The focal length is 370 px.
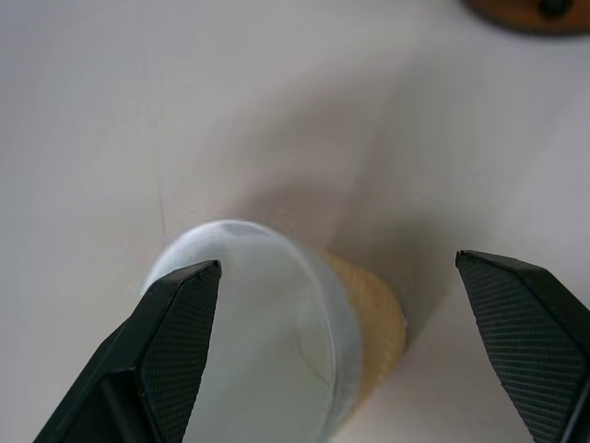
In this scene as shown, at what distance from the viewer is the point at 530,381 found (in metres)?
0.071

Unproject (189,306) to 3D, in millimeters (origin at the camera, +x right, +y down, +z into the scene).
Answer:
(-23, 18, 79)

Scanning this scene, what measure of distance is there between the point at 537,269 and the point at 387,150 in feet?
0.355

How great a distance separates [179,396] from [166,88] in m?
0.252

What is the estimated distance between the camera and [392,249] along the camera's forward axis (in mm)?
172

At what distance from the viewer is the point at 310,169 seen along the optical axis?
0.652 ft

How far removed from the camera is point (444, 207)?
16.0 cm

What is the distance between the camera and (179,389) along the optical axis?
0.233ft

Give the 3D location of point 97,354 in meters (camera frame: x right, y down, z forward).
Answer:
(-0.034, 0.023, 0.062)

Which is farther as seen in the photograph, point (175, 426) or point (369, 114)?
point (369, 114)

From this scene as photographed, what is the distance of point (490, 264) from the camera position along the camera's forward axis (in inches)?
3.40

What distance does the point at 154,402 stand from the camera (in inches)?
2.44

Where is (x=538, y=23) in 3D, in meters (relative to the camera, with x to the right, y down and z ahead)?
(0.095, -0.079, 0.141)

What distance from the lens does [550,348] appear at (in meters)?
0.065

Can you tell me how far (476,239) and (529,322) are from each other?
0.290 ft

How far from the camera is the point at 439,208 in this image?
161 mm

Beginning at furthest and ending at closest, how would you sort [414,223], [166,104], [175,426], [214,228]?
[166,104], [414,223], [214,228], [175,426]

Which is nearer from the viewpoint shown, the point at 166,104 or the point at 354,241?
the point at 354,241

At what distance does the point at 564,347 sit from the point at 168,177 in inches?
10.02

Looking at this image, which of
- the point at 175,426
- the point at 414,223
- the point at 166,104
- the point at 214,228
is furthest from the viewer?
the point at 166,104

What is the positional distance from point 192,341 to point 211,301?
1.7 cm

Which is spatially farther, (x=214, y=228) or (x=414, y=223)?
(x=414, y=223)

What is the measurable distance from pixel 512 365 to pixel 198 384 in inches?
2.72
